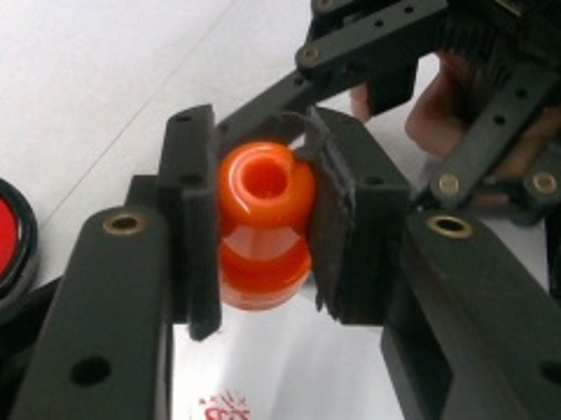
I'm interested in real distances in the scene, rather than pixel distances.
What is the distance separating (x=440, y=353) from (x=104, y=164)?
0.169 m

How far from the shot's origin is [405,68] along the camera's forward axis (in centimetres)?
19.4

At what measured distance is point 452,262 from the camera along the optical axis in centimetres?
7.1

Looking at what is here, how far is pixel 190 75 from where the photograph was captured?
0.262 m

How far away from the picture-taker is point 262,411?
0.539 feet

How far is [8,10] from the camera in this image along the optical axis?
0.256 m

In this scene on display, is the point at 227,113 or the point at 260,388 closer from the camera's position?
the point at 260,388

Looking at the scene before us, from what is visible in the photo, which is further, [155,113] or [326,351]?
[155,113]

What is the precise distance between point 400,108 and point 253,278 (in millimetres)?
209

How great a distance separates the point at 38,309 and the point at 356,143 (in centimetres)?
6.2

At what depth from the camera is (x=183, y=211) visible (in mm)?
80

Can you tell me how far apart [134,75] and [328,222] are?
19.1cm

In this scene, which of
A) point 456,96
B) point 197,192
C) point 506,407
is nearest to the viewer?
point 506,407

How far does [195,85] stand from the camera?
0.257m

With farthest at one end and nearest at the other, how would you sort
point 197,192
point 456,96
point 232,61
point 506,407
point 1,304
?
1. point 232,61
2. point 456,96
3. point 1,304
4. point 197,192
5. point 506,407

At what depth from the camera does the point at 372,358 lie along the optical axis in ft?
0.615

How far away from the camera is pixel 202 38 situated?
28.5cm

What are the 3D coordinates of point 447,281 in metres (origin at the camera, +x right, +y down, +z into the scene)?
(0.021, 0.009, 0.068)

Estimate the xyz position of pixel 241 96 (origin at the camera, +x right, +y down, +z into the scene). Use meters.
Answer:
(-0.020, -0.059, 0.262)

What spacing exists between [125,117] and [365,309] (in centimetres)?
17.5

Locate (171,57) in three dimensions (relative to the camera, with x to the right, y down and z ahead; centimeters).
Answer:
(-5.9, -8.3, 26.7)

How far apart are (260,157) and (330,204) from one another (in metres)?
0.019

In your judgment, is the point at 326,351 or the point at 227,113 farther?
the point at 227,113
